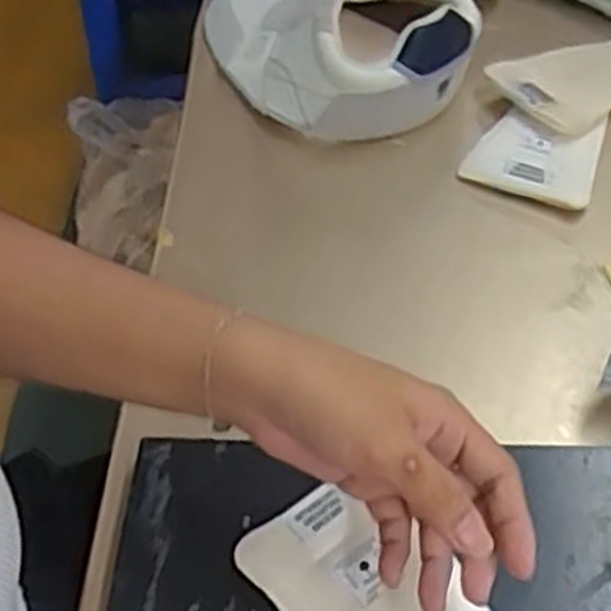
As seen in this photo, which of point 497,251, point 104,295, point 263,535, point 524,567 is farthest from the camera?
point 497,251

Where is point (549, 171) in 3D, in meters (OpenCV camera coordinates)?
(0.173, -0.095, 0.633)

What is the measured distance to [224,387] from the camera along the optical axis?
0.39 meters

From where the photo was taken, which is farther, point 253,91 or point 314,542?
point 253,91

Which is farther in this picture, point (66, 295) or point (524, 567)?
point (66, 295)

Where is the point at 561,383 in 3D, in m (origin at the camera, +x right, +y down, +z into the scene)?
(0.157, 0.048, 0.545)

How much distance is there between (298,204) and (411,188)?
0.08 m

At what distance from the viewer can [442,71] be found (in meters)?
0.64

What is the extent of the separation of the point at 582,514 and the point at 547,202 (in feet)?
0.78

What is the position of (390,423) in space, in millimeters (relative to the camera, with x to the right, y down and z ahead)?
(34, 47, 362)

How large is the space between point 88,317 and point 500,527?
0.663 ft

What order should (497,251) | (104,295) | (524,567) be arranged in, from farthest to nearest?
(497,251), (104,295), (524,567)

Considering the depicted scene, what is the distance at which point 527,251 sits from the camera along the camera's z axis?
60.1 centimetres

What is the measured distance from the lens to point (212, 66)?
2.445 feet

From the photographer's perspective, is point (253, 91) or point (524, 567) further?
point (253, 91)

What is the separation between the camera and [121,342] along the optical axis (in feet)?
1.34

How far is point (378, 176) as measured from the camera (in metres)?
0.65

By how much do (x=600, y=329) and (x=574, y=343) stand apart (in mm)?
22

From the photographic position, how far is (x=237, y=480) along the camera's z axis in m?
0.49

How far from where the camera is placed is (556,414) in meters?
0.54

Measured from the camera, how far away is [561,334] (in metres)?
0.56

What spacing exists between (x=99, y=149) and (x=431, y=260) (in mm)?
787

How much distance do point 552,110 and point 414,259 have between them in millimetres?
168
